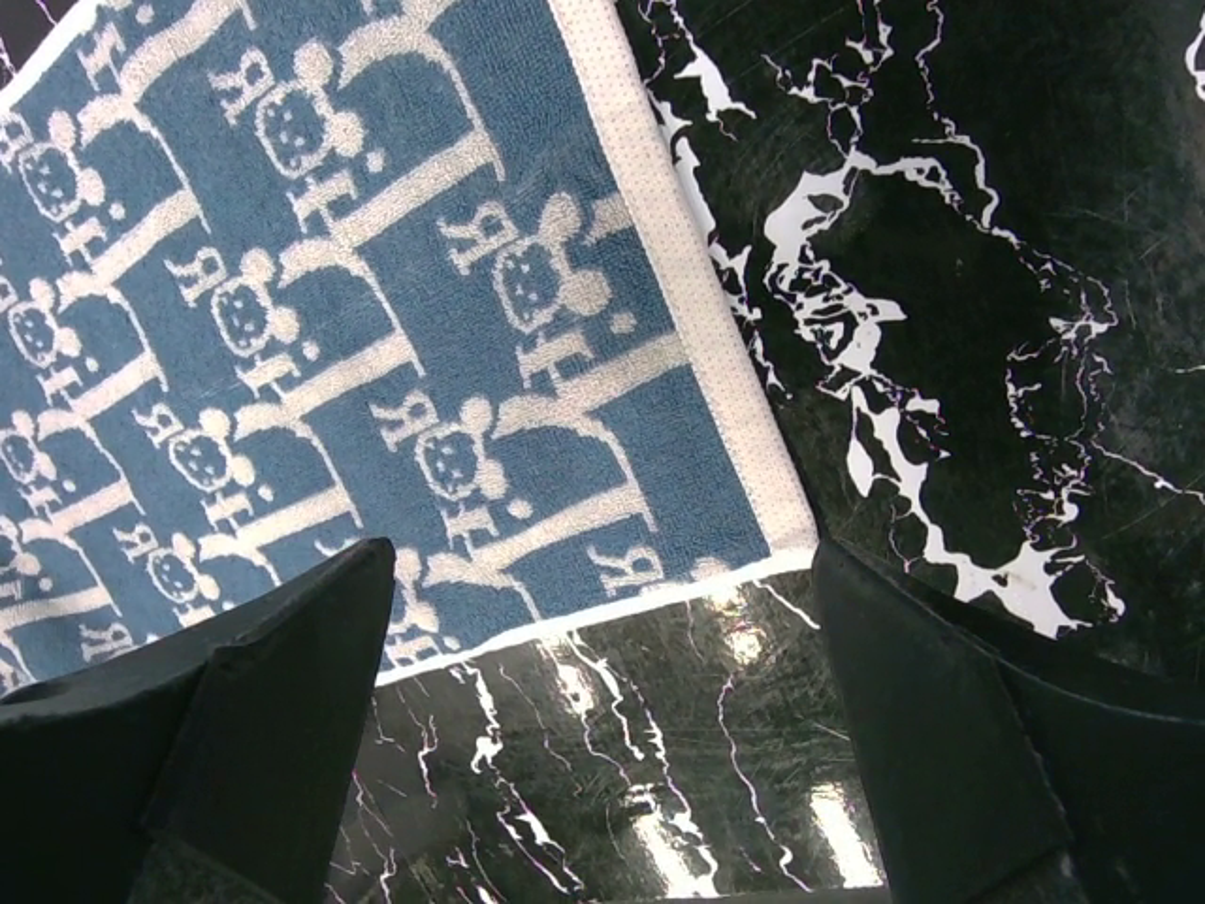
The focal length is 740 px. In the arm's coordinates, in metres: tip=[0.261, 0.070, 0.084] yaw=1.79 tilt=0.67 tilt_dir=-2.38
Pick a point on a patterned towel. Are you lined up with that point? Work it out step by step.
Patterned towel: pixel (358, 272)
Where the gripper would land if lowered straight down: (698, 454)
Error right in the image ≈ -0.111 m
Error up in the image ≈ 0.050 m
Image right, in the arm's axes = (cos(yaw), sin(yaw)) = (cos(1.79), sin(1.79)) = (-0.217, 0.976)
Image up, in the arm's axes = (-sin(yaw), cos(yaw)) = (-0.976, -0.217)
Move = error right × image right + error up × image up = -0.111 × (-0.217, 0.976) + 0.050 × (-0.976, -0.217) = (-0.025, -0.119) m
Target = tip + move = (0.261, 0.070) + (-0.025, -0.119) = (0.236, -0.049) m
Distance to move = √((-0.025)² + (-0.119)²) = 0.122 m
Lined up (within 0.02 m)? 0.122 ≥ 0.02, so no
